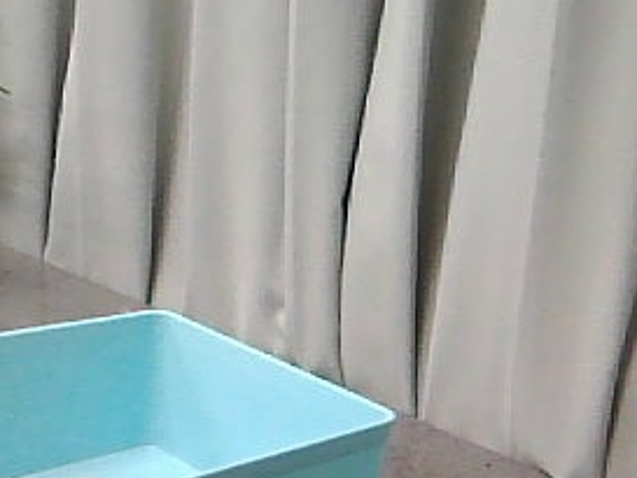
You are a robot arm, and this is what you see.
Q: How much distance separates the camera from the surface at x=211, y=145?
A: 110 centimeters
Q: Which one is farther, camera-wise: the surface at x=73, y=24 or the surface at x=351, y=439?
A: The surface at x=73, y=24
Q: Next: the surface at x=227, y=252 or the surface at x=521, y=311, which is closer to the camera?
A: The surface at x=521, y=311
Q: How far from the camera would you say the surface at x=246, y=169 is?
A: 107 centimeters
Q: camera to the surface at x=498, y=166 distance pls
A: 85 centimeters
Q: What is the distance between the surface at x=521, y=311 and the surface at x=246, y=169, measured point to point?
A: 34 centimeters
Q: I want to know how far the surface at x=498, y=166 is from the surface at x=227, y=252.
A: 34 centimeters
